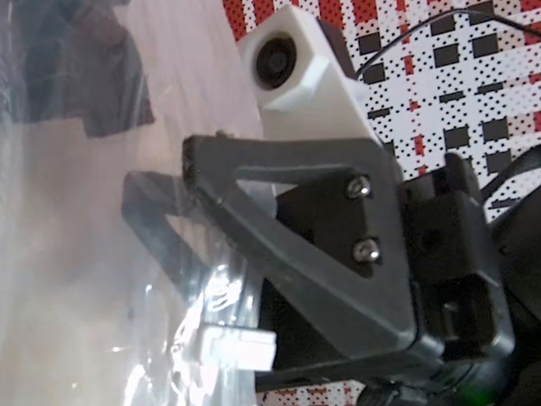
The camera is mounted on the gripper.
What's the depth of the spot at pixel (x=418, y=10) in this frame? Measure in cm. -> About 62.3 centimetres
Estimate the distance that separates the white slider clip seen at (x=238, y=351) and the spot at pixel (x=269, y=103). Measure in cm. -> About 11.7 centimetres
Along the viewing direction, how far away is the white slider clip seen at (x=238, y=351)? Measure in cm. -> About 15.2 centimetres
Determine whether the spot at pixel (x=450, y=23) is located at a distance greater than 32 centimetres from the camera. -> Yes
